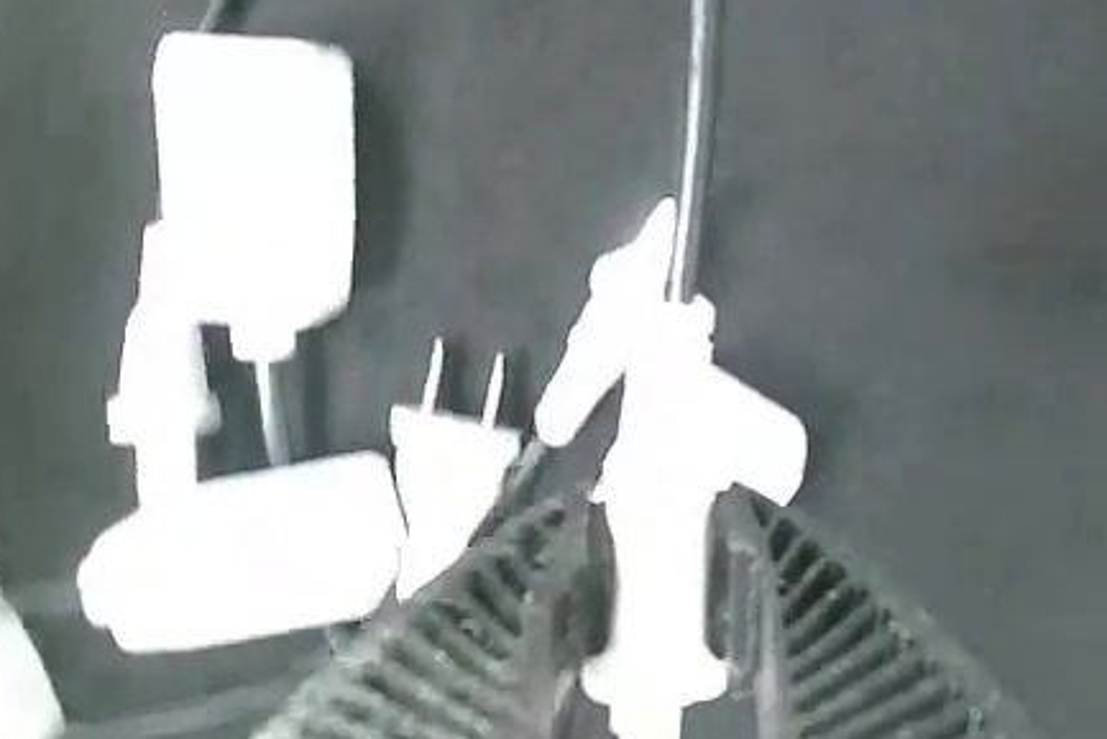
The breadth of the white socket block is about 3.0 cm.
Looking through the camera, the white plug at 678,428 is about 13.2 cm away.
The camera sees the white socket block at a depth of 20.8 cm.
